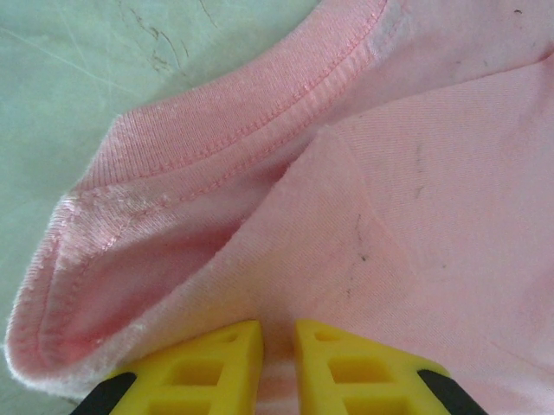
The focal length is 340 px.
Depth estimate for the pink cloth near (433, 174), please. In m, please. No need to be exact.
0.11

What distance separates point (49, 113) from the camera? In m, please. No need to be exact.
0.07

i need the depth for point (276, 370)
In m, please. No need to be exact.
0.09

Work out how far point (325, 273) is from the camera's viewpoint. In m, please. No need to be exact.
0.09

